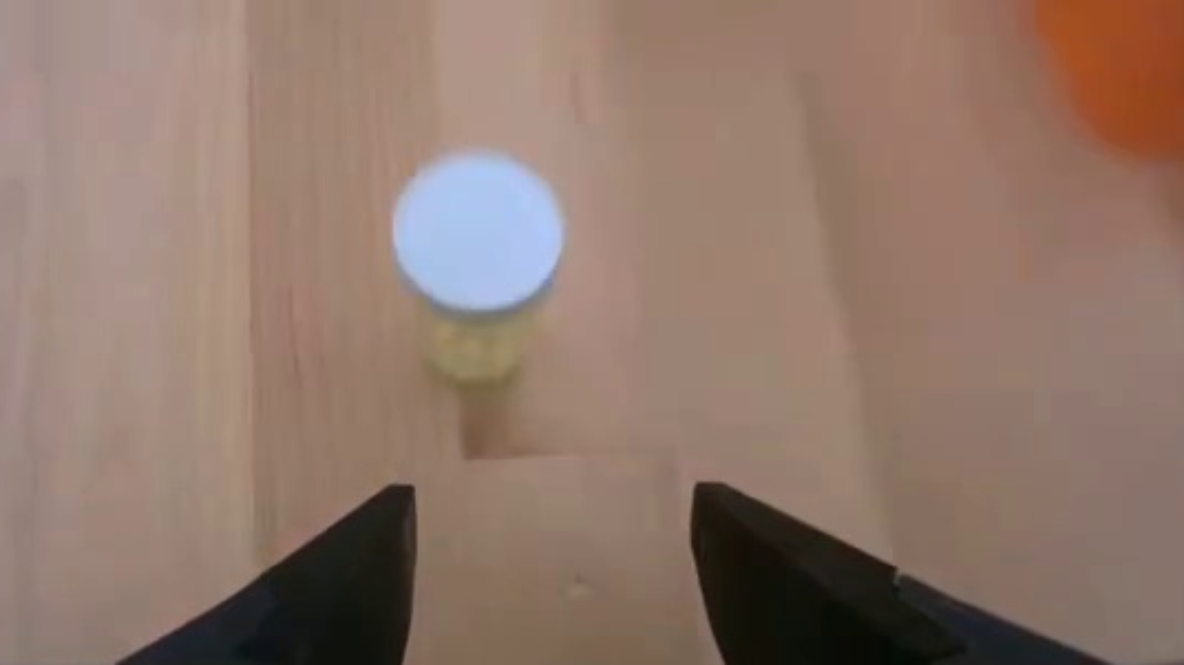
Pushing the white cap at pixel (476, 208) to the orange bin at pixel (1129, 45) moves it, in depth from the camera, farther
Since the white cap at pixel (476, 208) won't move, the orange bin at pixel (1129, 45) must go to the left in the image to meet it.
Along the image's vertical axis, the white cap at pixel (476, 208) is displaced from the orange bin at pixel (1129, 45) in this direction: down.
